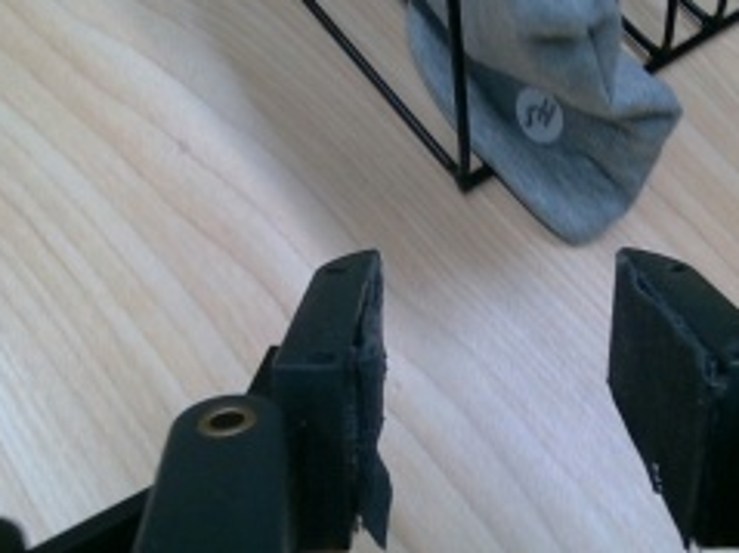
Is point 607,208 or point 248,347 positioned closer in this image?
point 248,347

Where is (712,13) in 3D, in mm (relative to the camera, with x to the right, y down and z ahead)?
(134, -102, 245)

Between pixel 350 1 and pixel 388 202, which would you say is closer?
pixel 388 202

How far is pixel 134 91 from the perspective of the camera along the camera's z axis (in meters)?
0.20

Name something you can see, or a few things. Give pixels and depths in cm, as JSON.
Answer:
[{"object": "cloth", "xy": [545, 57], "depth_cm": 15.9}, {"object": "small round white label", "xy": [539, 115], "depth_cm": 19.8}]

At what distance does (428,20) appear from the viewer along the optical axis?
219mm

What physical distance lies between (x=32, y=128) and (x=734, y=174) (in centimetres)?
21.9

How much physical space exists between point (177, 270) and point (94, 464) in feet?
0.17

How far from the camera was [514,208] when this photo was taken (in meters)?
0.20

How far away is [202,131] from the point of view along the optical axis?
202mm

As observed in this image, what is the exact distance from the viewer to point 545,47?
15.7 centimetres

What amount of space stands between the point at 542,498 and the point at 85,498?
109mm

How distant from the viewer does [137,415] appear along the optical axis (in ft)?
0.56

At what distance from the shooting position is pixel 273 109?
0.21 metres

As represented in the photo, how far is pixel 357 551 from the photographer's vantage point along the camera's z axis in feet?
0.53

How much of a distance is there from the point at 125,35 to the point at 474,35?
0.359 ft

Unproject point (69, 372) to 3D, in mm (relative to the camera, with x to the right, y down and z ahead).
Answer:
(-72, 23, 172)

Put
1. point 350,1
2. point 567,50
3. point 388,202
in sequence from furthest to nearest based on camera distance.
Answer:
point 350,1 → point 388,202 → point 567,50
